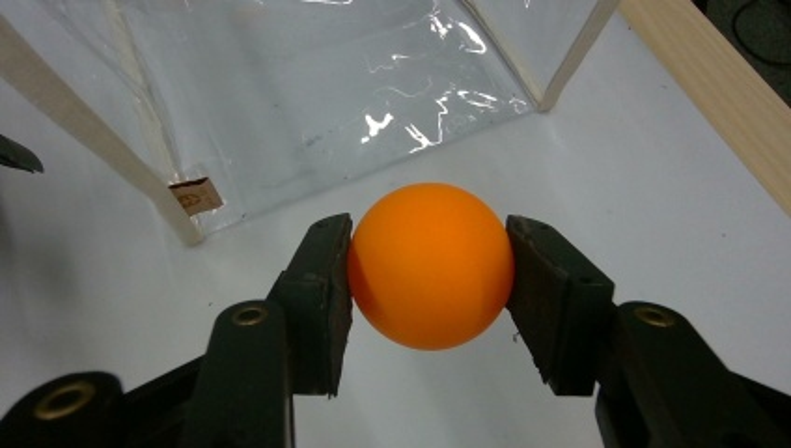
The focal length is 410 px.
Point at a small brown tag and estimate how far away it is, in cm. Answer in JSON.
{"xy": [196, 195], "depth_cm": 19.3}
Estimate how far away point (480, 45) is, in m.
0.297
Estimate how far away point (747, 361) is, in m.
0.227
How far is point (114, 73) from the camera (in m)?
0.267
